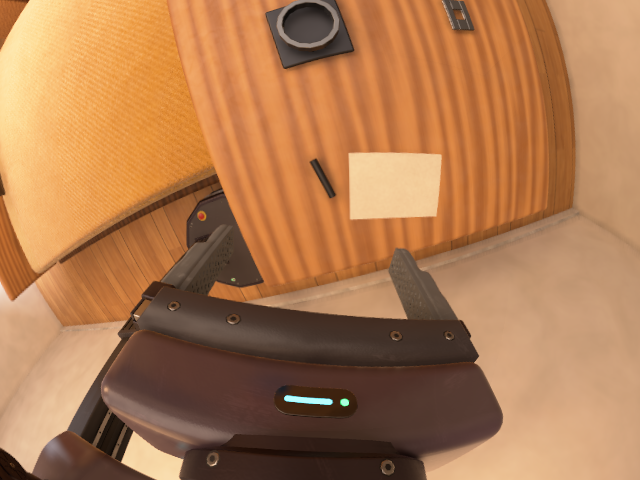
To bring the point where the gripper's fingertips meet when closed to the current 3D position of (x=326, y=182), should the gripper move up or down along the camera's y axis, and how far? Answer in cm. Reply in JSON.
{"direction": "up", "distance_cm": 11.9}

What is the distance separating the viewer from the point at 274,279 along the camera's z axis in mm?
583

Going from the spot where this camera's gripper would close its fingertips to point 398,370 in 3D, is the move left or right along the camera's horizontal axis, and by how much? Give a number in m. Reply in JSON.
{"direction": "right", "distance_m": 0.026}

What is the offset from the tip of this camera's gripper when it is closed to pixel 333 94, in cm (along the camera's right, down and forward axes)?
(3.0, -28.1, 24.0)

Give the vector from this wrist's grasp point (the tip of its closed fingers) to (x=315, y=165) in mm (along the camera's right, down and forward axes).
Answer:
(-4, -149, 286)

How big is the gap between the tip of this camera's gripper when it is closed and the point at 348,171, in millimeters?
343

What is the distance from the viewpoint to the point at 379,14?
1.056ft

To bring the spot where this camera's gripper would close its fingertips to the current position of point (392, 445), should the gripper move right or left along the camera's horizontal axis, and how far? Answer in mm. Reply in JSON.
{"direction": "right", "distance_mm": 20}

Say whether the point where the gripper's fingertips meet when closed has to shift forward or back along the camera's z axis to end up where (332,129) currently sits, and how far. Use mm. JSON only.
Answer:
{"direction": "forward", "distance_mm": 270}

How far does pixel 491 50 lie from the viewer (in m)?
0.330

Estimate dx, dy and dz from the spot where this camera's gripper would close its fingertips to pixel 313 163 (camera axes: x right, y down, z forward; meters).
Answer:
(-0.008, -0.152, 0.285)

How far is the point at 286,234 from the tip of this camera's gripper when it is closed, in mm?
373

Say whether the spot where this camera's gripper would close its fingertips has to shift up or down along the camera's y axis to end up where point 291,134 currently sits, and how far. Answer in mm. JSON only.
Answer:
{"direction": "up", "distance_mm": 210}

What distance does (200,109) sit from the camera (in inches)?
16.04

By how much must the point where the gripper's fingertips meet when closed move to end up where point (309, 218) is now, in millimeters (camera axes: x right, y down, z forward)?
(-18, -52, 350)

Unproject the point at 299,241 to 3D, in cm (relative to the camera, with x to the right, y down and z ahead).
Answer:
(-4.5, 0.3, 53.8)

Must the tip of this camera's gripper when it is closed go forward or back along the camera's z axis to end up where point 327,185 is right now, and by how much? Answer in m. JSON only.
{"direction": "forward", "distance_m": 0.304}

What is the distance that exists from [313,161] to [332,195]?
7.7cm
